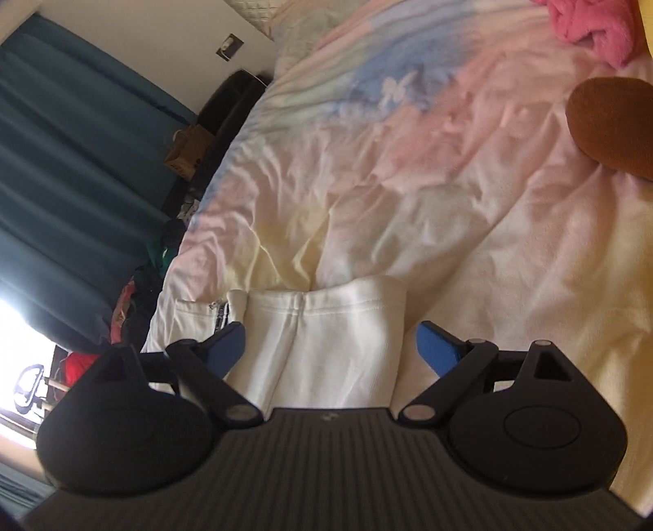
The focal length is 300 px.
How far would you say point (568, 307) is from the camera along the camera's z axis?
0.414 ft

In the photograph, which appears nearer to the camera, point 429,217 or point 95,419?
point 95,419

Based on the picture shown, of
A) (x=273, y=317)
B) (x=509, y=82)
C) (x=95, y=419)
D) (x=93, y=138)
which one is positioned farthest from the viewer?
(x=93, y=138)

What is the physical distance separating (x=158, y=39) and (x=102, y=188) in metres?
0.851

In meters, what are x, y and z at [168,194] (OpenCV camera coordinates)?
(-0.942, -0.345, 1.552)

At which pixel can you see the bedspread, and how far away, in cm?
(408,184), 26.9 cm

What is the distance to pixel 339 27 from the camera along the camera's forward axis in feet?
1.989

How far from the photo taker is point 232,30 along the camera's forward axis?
101.5cm

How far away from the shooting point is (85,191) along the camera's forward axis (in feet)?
3.939

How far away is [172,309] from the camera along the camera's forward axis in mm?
554

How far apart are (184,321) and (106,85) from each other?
171.9 cm

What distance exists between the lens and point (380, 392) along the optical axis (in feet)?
0.582

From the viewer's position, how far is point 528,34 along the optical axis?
0.213 m

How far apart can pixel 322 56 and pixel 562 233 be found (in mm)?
667

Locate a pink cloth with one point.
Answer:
(591, 24)

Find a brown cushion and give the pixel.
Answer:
(612, 126)

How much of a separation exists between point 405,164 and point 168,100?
6.113 ft

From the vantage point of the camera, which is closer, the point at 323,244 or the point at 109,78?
the point at 323,244

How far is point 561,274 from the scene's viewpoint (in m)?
0.137

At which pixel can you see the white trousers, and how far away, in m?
(326, 322), 0.252 m

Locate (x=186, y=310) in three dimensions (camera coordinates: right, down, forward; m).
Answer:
(-0.269, 0.104, 0.509)
